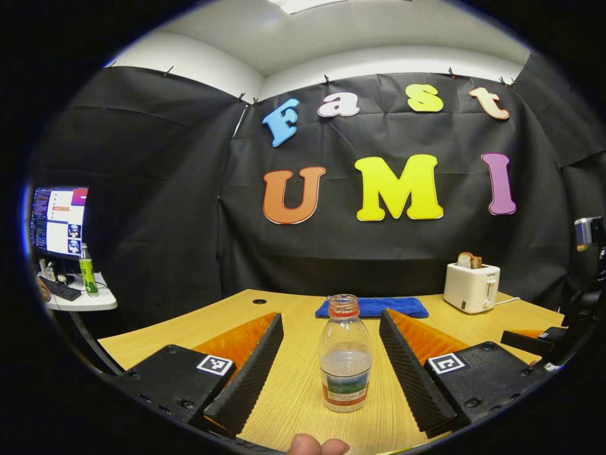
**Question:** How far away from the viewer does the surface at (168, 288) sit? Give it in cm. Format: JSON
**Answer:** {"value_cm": 71.4}

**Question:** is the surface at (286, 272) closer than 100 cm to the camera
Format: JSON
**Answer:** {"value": true}

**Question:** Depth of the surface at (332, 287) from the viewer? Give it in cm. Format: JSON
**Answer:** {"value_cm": 75.1}

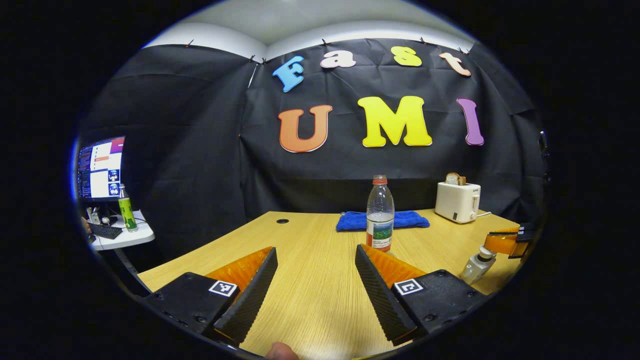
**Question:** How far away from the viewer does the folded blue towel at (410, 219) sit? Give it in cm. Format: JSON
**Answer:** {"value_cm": 49.8}

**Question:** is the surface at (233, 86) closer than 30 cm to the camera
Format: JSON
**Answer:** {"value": false}

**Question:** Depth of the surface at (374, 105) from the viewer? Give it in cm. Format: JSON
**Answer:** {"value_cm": 65.9}

